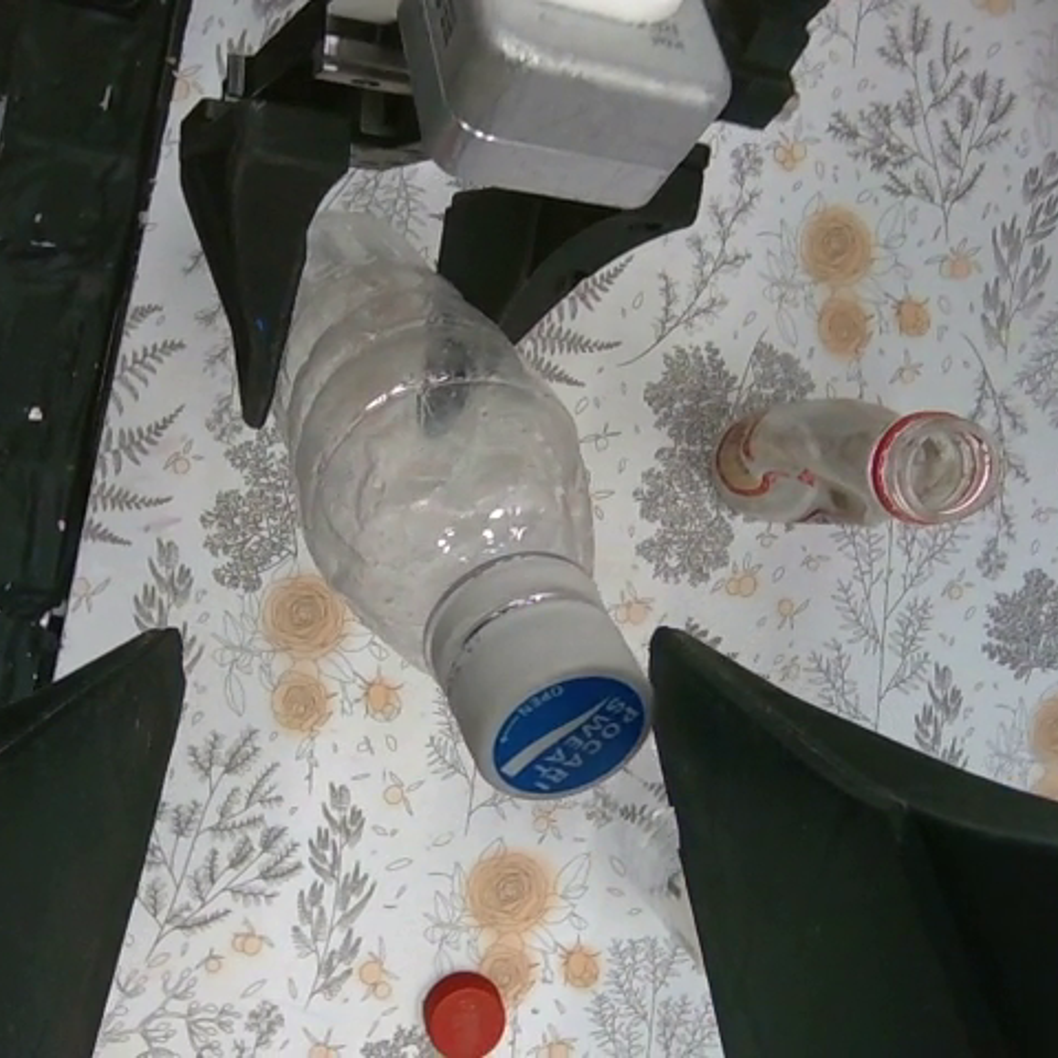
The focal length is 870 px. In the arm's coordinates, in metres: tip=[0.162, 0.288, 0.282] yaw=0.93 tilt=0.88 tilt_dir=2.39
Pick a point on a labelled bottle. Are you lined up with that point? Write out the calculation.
Labelled bottle: at (433, 450)
Going straight down, the gripper lands at: (413, 649)
Error right in the picture ≈ 0.005 m
Error up in the picture ≈ 0.035 m
Picture right, in the arm's axes = (cos(yaw), sin(yaw)) = (cos(0.93), sin(0.93)) = (0.598, 0.802)
Picture up, in the arm's axes = (-sin(yaw), cos(yaw)) = (-0.802, 0.598)
Move = error right × picture right + error up × picture up = 0.005 × (0.598, 0.802) + 0.035 × (-0.802, 0.598) = (-0.025, 0.025) m
Target = tip + move = (0.162, 0.288) + (-0.025, 0.025) = (0.137, 0.313) m
Distance to move = √((-0.025)² + 0.025²) = 0.035 m
Lined up (within 0.02 m)? 0.035 ≥ 0.02, so no
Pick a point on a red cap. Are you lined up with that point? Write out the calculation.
Red cap: at (461, 1008)
Going straight down, the gripper lands at: (413, 649)
Error right in the picture ≈ 0.057 m
Error up in the picture ≈ -0.210 m
Picture right, in the arm's axes = (cos(yaw), sin(yaw)) = (cos(0.93), sin(0.93)) = (0.598, 0.802)
Picture up, in the arm's axes = (-sin(yaw), cos(yaw)) = (-0.802, 0.598)
Move = error right × picture right + error up × picture up = 0.057 × (0.598, 0.802) + (-0.210) × (-0.802, 0.598) = (0.203, -0.080) m
Target = tip + move = (0.162, 0.288) + (0.203, -0.080) = (0.365, 0.208) m
Distance to move = √(0.203² + (-0.080)²) = 0.218 m
Lined up (within 0.02 m)? 0.218 ≥ 0.02, so no
